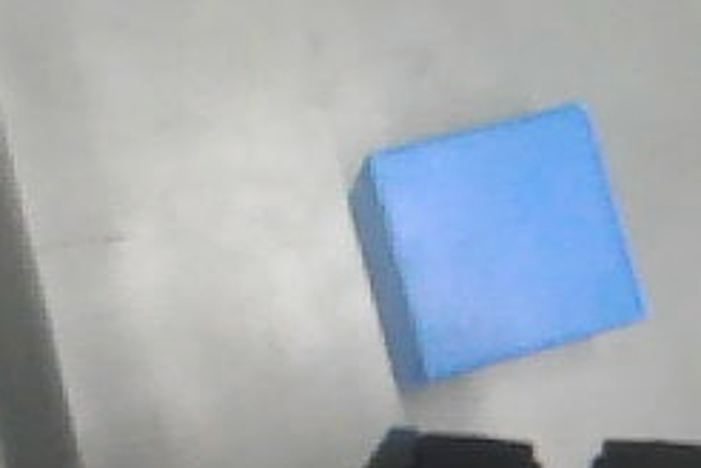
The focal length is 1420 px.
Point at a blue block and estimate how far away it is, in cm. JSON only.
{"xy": [491, 224], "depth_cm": 20.8}
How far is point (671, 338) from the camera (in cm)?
25.4
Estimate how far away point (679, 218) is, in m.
0.26
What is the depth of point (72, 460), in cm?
22.5
